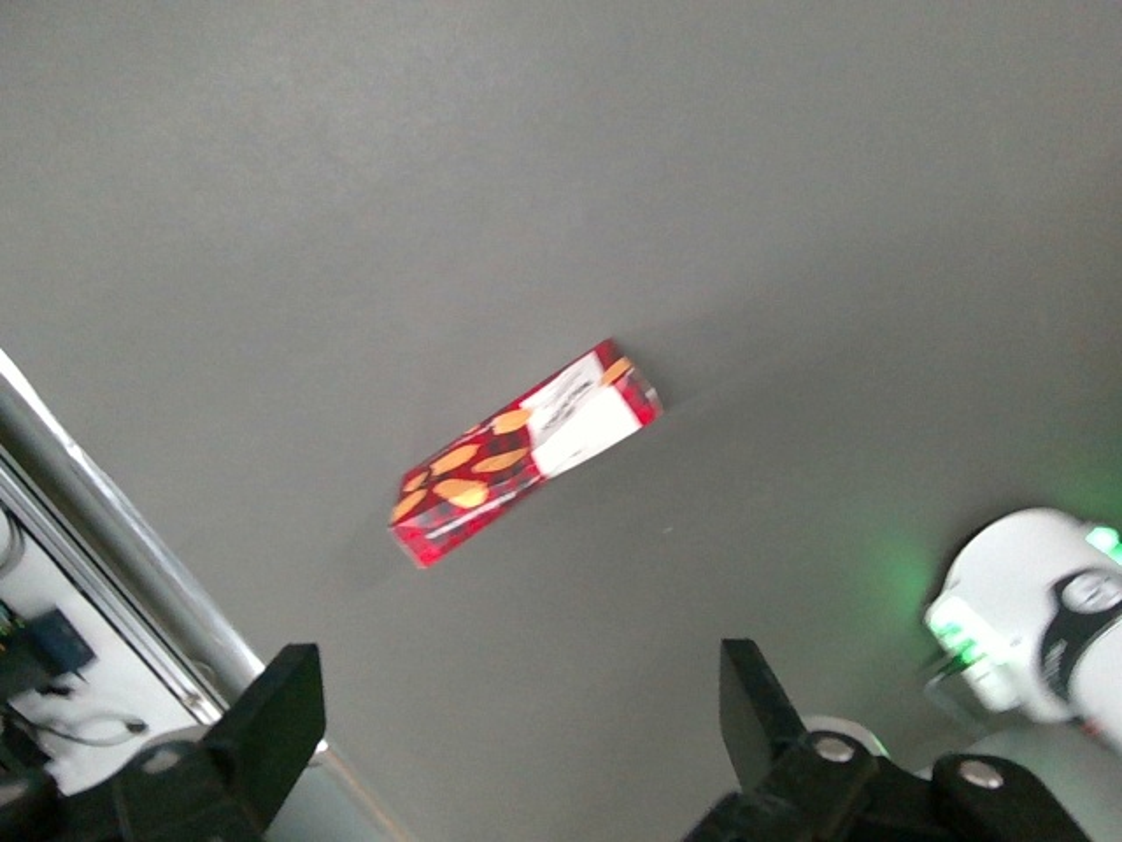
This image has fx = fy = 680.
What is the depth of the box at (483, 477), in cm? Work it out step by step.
True span ~ 21.6 cm
Edges: (394, 537), (641, 372)
Span in the image = sqrt((641 - 394)**2 + (537 - 372)**2) = 297 px
Distance = focal length * true span / span in the image = 680 * 21.6 / 297 = 49.5 cm
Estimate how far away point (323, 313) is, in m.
0.542
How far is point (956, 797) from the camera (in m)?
0.091
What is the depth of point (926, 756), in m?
0.754
